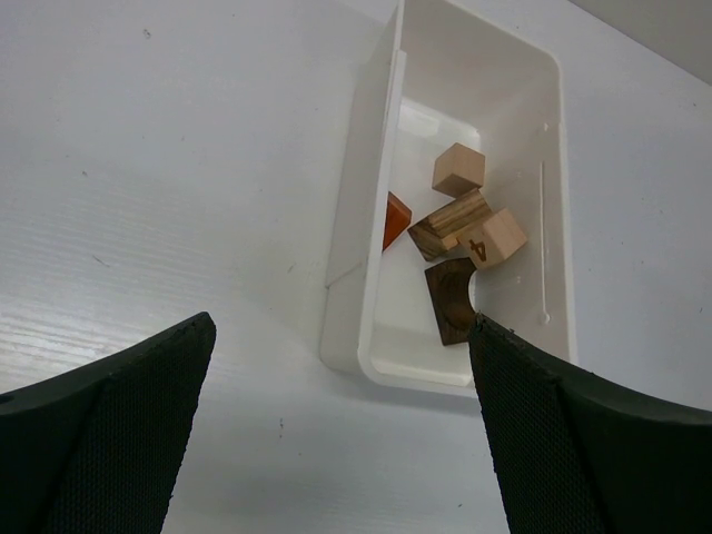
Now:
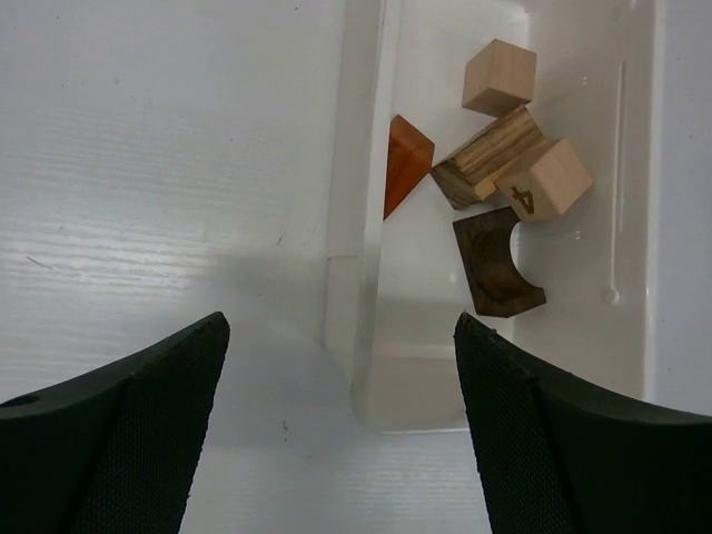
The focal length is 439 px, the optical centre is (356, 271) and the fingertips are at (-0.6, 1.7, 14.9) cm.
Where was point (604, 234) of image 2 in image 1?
[537, 275]
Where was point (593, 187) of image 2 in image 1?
[527, 243]
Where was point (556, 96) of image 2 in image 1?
[499, 185]
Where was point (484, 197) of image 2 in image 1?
[449, 247]
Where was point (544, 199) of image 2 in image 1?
[493, 248]
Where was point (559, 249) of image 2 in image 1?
[505, 292]
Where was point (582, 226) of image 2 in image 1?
[521, 272]
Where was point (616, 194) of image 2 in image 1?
[543, 246]
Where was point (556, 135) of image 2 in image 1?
[500, 207]
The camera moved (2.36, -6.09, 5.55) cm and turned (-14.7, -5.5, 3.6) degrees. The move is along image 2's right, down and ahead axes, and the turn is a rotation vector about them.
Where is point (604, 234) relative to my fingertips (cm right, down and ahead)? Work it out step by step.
Same point in image 1: (537, 275)
Lens distortion: small
Corrected for the turn = (537, 275) rotated by (14.7, 5.5, -3.6) degrees = (592, 144)
Disparity in y = 144 - 234 = -90 px
Pixels from centre = 144 - 271 = -127 px
Depth = (focal length * move down - pixels from centre * move ahead) / disparity = (439 * (-6.09) - (-127) * 5.55) / (-90) = (-2673.51 - (-704.85)) / (-90) = -1968.66 / (-90) = 21.9 cm
Right of the camera ≈ 12.6 cm
Down from the camera ≈ -1.9 cm
Offset = (right, down, depth) - fingertips = (12.6, -1.9, 21.9) - (-0.6, 1.7, 14.9) = (13.2, -3.6, 7.0) cm
Is that point where the fingertips would close? no
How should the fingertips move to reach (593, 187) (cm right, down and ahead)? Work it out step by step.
Same point in image 1: (527, 243)
Lens distortion: small
Corrected for the turn = (527, 243) rotated by (14.7, 5.5, -3.6) degrees = (583, 108)
Disparity in y = 108 - 187 = -79 px
Pixels from centre = 108 - 271 = -163 px
Depth = (focal length * move down - pixels from centre * move ahead) / disparity = (439 * (-6.09) - (-163) * 5.55) / (-79) = (-2673.51 - (-904.65)) / (-79) = -1768.86 / (-79) = 22.4 cm
Right of the camera ≈ 12.3 cm
Down from the camera ≈ -4.3 cm
Offset = (right, down, depth) - fingertips = (12.3, -4.3, 22.4) - (-0.6, 1.7, 14.9) = (12.9, -6.0, 7.5) cm
Is that point where the fingertips would close? no
